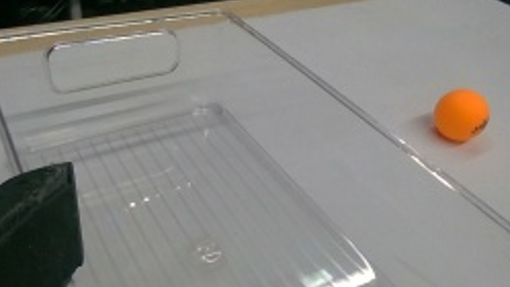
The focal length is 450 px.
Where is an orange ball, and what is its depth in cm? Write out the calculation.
Pixel: (461, 113)
Endpoints: (441, 134), (481, 95)
Span in the image = √((481 − 441)² + (134 − 95)²) = 56 px
Real span ≈ 4.2 cm
Distance from the camera = focal length × real span ÷ span in the image = 450 × 4.2 ÷ 56 = 33.8 cm
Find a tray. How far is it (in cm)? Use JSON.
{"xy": [281, 277], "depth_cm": 24.0}
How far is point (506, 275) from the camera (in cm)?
26.3
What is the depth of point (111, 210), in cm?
26.0
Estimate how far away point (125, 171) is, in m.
0.287
